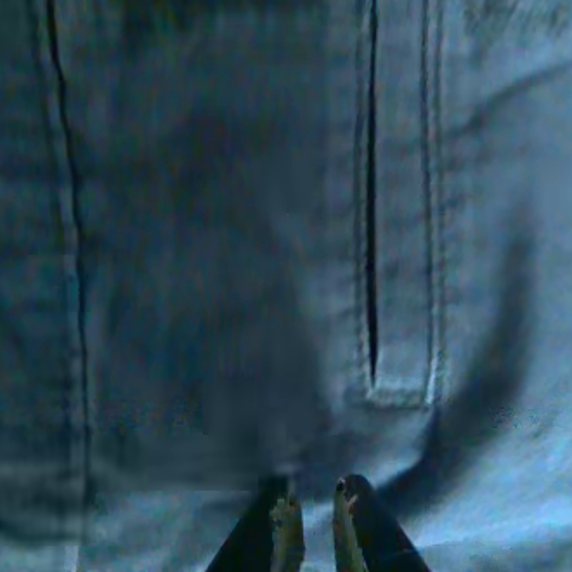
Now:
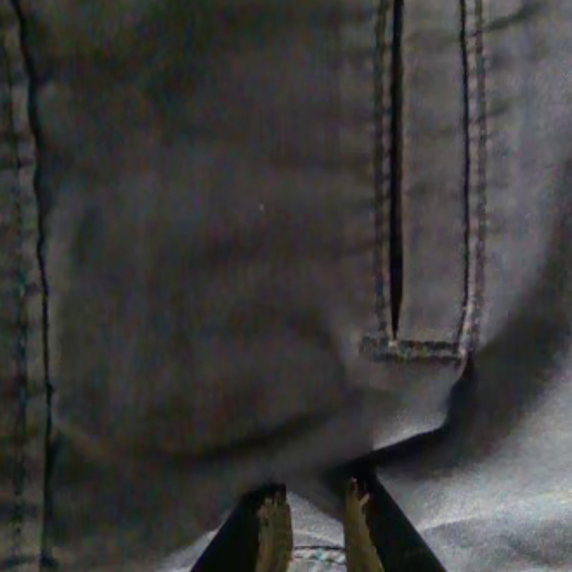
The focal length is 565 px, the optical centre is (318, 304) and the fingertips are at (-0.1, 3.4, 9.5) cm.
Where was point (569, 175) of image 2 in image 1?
[513, 256]
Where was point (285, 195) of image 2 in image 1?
[280, 271]
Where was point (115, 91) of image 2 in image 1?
[143, 189]
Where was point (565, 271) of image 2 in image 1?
[513, 332]
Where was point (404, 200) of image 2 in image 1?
[379, 275]
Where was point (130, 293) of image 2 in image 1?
[153, 356]
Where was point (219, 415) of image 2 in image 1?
[227, 456]
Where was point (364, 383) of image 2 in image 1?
[348, 427]
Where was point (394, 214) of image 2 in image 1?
[371, 286]
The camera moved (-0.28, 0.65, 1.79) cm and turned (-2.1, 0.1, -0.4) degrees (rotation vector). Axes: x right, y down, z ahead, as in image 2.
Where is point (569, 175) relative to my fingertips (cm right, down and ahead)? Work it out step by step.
Match in image 1: (513, 256)
Lens distortion: small
Without the rotation = (513, 256) rotated by (2.1, -0.1, 0.4) degrees = (513, 236)
Disparity in y = 236 − 175 = 61 px
Pixels from centre = 236 − 304 = -68 px
Depth = (focal length × move down − pixels from centre × move ahead) ÷ disparity = (565 × 0.65 − (-68) × 1.79) ÷ 61 = (367.25 − (-121.72)) ÷ 61 = 488.97 ÷ 61 = 8.0 cm
Right of the camera = (x − centre x) × depth ÷ focal length = (569 − 318) × 8.0 ÷ 565 = 3.6 cm
Down from the camera = (y − centre y) × depth ÷ focal length = (175 − 304) × 8.0 ÷ 565 = -1.8 cm
Offset = (right, down, depth) − fingertips = (3.6, -1.8, 8.0) − (-0.1, 3.4, 9.5) = (3.7, -5.2, -1.5) cm
Would the fingertips close on that exact spot? no
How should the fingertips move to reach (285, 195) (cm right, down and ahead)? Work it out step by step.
Match in image 1: (280, 271)
Lens distortion: small
Without the rotation = (280, 271) rotated by (2.1, -0.1, 0.4) degrees = (279, 250)
Disparity in y = 250 − 195 = 55 px
Pixels from centre = 250 − 304 = -54 px
Depth = (focal length × move down − pixels from centre × move ahead) ÷ disparity = (565 × 0.65 − (-54) × 1.79) ÷ 55 = (367.25 − (-96.66)) ÷ 55 = 463.91 ÷ 55 = 8.4 cm
Right of the camera = (x − centre x) × depth ÷ focal length = (285 − 318) × 8.4 ÷ 565 = -0.5 cm
Down from the camera = (y − centre y) × depth ÷ focal length = (195 − 304) × 8.4 ÷ 565 = -1.6 cm
Offset = (right, down, depth) − fingertips = (-0.5, -1.6, 8.4) − (-0.1, 3.4, 9.5) = (-0.4, -5.0, -1.1) cm
Would the fingertips close on that exact spot? no
